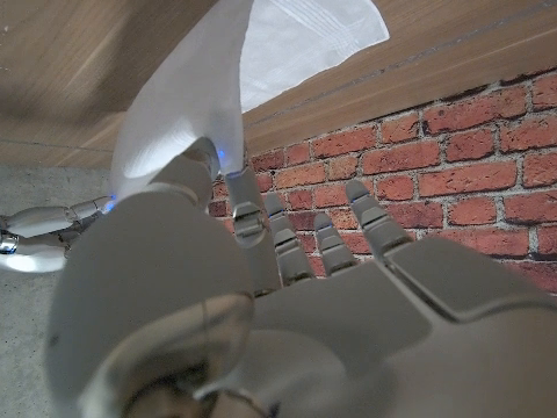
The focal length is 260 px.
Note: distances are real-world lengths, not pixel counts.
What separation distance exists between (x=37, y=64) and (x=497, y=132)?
2.678 ft

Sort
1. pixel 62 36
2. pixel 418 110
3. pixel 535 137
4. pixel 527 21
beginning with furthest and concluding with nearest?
pixel 418 110 > pixel 535 137 > pixel 527 21 > pixel 62 36

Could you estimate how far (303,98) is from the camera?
51.6 cm

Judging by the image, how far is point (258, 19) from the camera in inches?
11.28

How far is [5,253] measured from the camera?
0.283 metres

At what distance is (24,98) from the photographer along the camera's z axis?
0.362m

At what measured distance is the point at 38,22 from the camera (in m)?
0.242

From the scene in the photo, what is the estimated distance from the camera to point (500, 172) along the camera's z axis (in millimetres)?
593

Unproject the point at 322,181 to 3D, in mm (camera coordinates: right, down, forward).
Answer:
(131, -77, 813)

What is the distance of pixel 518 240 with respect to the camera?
584 mm

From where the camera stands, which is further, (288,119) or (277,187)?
(277,187)

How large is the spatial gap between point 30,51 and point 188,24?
183 millimetres

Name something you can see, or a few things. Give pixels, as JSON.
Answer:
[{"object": "cloth", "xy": [186, 105]}]

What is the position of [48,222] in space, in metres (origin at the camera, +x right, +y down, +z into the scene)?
(-0.292, 0.016, 0.305)

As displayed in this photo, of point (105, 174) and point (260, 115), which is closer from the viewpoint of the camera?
point (260, 115)

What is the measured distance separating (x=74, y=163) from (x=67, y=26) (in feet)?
1.988

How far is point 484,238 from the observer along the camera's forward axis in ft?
2.013

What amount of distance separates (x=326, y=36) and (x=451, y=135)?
45.6cm
